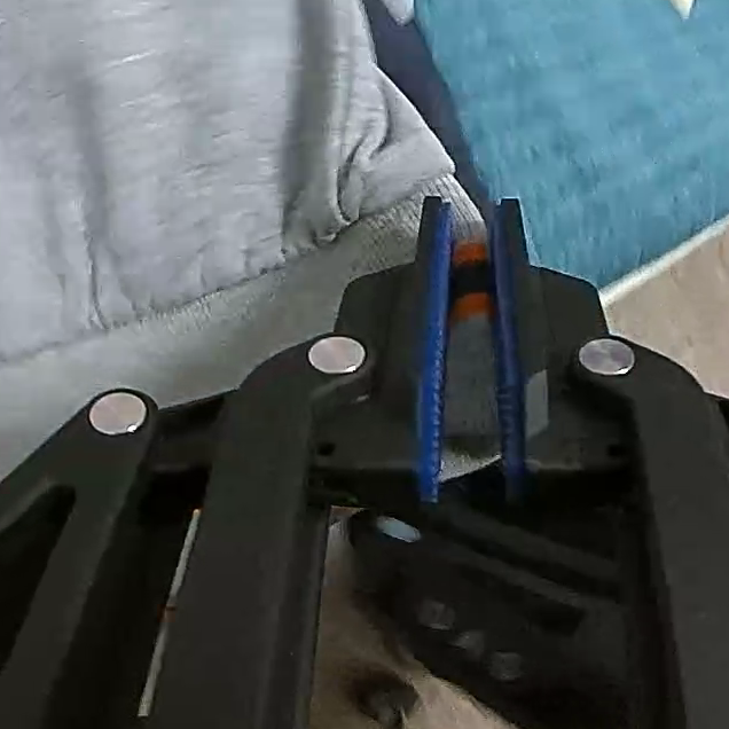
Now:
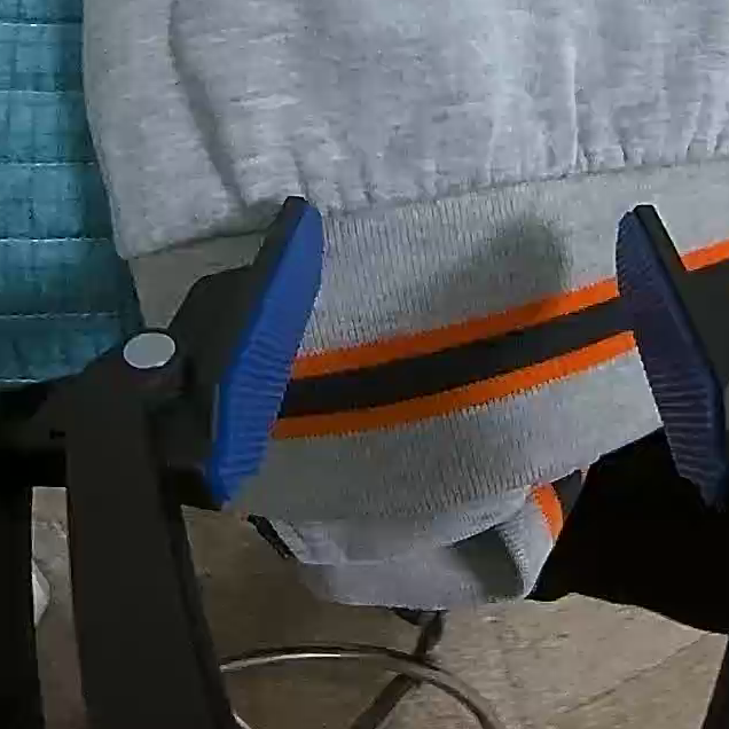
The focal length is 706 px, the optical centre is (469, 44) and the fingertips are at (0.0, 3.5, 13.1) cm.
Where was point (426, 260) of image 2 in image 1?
out of view
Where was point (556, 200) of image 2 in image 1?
[79, 359]
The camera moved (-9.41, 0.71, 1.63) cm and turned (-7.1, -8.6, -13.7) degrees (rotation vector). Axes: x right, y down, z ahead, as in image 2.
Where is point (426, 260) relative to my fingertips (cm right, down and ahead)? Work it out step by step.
In image 1: out of view, so can't triangulate
Depth ≈ 13.1 cm
Right of the camera ≈ -0.8 cm
Down from the camera ≈ 4.2 cm
Offset = (right, down, depth) - fingertips = (-0.8, 4.2, 13.1) - (0.0, 3.5, 13.1) = (-0.8, 0.7, 0.0) cm
Between the fingers? yes
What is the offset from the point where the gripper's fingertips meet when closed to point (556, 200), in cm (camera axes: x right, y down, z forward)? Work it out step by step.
In image 1: (79, 359)
Lens distortion: too large to triangulate
Depth ≈ 14.1 cm
Right of the camera = (x - centre x) × depth / focal length = (556 - 469) × 14.1 / 706 = 1.7 cm
Down from the camera = (y - centre y) × depth / focal length = (200 - 44) × 14.1 / 706 = 3.1 cm
Offset = (right, down, depth) - fingertips = (1.7, 3.1, 14.1) - (0.0, 3.5, 13.1) = (1.7, -0.4, 1.0) cm
Between the fingers? maybe
